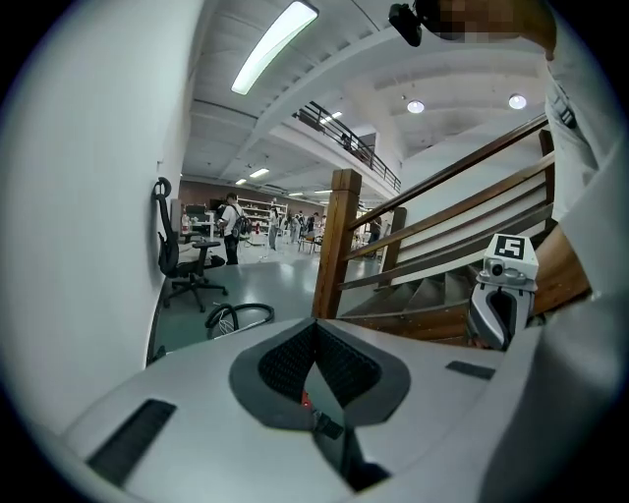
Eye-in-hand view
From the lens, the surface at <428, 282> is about 1.458 meters away.
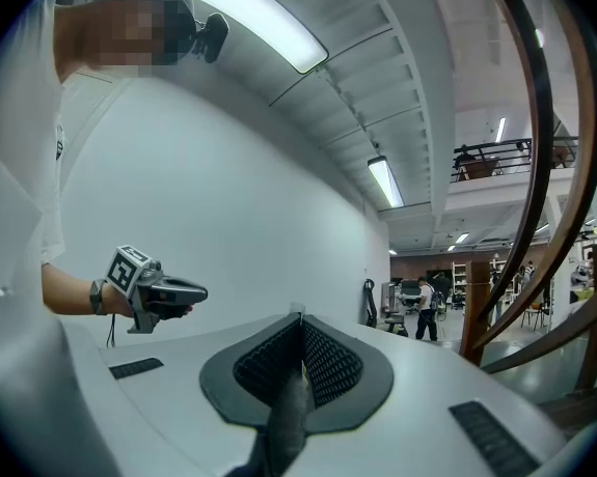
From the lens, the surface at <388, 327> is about 1.717 meters away.
